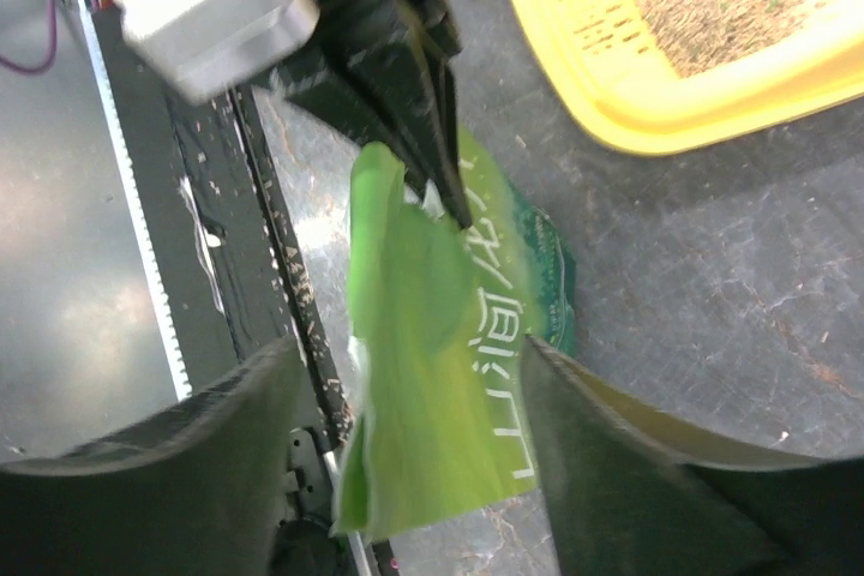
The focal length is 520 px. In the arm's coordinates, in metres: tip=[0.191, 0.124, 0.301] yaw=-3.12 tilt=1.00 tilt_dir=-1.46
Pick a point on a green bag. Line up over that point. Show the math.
Green bag: at (455, 291)
Where the gripper would land: (433, 349)
Error right in the image ≈ 0.009 m
Error up in the image ≈ 0.026 m
Image right, in the arm's axes = (cos(yaw), sin(yaw)) = (cos(-3.12), sin(-3.12)) = (-1.000, -0.022)
Image up, in the arm's axes = (-sin(yaw), cos(yaw)) = (0.022, -1.000)
Move = error right · image right + error up · image up = 0.009 · (-1.000, -0.022) + 0.026 · (0.022, -1.000) = (-0.008, -0.026) m
Goal = tip + move = (0.191, 0.124) + (-0.008, -0.026) = (0.183, 0.098) m
Length of the move = √((-0.008)² + (-0.026)²) = 0.027 m
Lined up before moving (within 0.02 m)? 0.027 ≥ 0.02, so no
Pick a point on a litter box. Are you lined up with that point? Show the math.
Litter box: at (653, 113)
Where the gripper would land: (433, 349)
Error right in the image ≈ 0.132 m
Error up in the image ≈ 0.151 m
Image right, in the arm's axes = (cos(yaw), sin(yaw)) = (cos(-3.12), sin(-3.12)) = (-1.000, -0.022)
Image up, in the arm's axes = (-sin(yaw), cos(yaw)) = (0.022, -1.000)
Move = error right · image right + error up · image up = 0.132 · (-1.000, -0.022) + 0.151 · (0.022, -1.000) = (-0.129, -0.154) m
Goal = tip + move = (0.191, 0.124) + (-0.129, -0.154) = (0.062, -0.030) m
Length of the move = √((-0.129)² + (-0.154)²) = 0.201 m
Lined up (within 0.02 m)? 0.201 ≥ 0.02, so no
